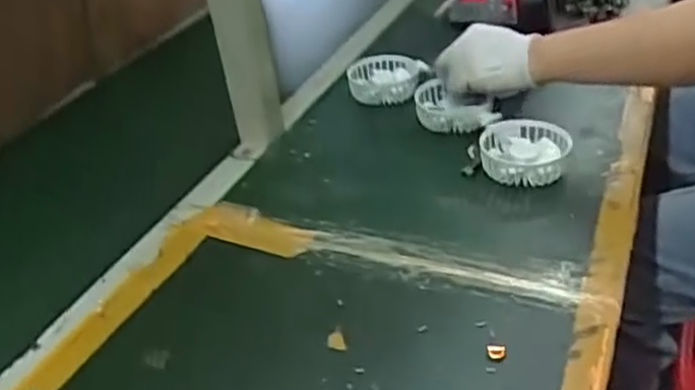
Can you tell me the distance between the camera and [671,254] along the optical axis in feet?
2.863

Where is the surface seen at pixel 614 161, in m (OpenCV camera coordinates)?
(0.272, -0.034, 0.717)

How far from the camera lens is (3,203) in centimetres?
107.7

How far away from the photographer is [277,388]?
52.2 centimetres

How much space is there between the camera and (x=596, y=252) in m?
0.609

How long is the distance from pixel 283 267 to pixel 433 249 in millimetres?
135

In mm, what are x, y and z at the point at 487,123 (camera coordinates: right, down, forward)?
(153, -78, 767)

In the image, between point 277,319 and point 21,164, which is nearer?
point 277,319

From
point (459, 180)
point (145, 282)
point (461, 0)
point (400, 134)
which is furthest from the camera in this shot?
point (461, 0)

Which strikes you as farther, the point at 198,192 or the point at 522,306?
the point at 198,192

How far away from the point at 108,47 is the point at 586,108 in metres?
0.643

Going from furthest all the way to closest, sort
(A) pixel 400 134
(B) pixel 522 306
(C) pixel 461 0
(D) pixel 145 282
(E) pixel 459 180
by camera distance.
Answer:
(C) pixel 461 0 > (A) pixel 400 134 > (E) pixel 459 180 > (D) pixel 145 282 > (B) pixel 522 306

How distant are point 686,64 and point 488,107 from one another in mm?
210

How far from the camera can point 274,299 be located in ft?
1.952

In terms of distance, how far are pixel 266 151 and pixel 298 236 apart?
0.144 m

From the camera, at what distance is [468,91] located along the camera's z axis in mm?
797

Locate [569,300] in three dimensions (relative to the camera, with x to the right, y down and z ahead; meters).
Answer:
(0.178, 0.084, 0.564)

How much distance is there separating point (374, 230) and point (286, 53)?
197.8cm

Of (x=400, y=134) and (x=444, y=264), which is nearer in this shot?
(x=444, y=264)

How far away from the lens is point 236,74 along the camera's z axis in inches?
29.27

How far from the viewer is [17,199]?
1.080m

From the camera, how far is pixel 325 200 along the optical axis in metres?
0.732

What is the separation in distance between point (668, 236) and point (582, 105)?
20.3cm
